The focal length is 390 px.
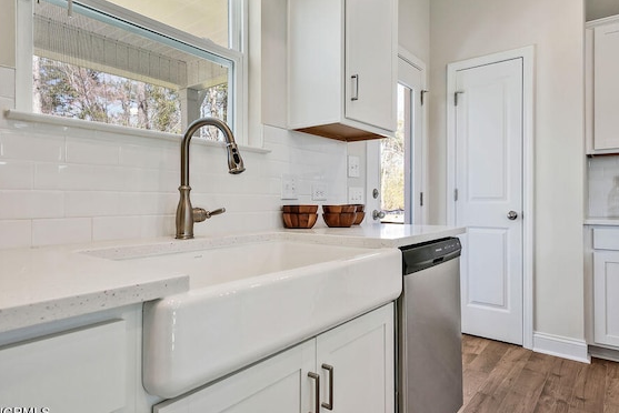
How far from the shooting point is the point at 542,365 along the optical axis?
248cm

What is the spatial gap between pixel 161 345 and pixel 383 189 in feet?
7.53

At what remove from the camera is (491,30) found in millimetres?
2927

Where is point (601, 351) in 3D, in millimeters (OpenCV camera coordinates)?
(1924, 953, 2629)

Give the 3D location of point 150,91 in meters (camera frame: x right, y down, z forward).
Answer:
(-0.59, -0.43, 1.41)

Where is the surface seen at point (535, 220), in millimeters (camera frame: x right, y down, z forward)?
(1567, 94, 2742)

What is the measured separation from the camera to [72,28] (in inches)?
48.1

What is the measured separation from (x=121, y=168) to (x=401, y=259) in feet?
3.12

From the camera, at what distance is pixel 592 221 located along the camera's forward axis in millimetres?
2554

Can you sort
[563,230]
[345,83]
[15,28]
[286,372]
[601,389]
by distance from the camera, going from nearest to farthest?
1. [286,372]
2. [15,28]
3. [345,83]
4. [601,389]
5. [563,230]

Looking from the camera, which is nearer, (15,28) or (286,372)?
(286,372)

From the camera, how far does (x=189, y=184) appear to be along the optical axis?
134 cm

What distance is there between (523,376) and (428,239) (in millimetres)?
1438

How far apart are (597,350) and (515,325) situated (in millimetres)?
493

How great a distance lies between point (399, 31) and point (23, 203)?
2585mm

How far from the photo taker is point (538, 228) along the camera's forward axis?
2732mm

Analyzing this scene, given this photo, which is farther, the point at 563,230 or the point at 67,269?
the point at 563,230

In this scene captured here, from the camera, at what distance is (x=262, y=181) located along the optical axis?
1747 mm

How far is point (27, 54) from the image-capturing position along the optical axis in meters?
1.10

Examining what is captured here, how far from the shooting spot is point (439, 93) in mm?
3160

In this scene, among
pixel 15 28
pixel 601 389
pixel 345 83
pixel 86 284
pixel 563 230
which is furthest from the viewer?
pixel 563 230

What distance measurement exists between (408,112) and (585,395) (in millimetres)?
2090

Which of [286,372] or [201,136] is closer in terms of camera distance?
[286,372]
